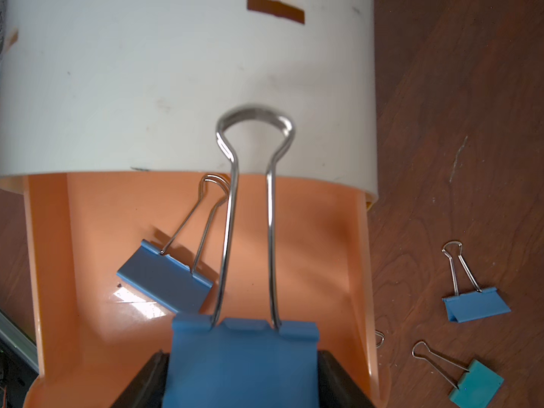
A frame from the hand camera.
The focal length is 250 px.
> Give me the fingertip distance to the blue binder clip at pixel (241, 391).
1.7 cm
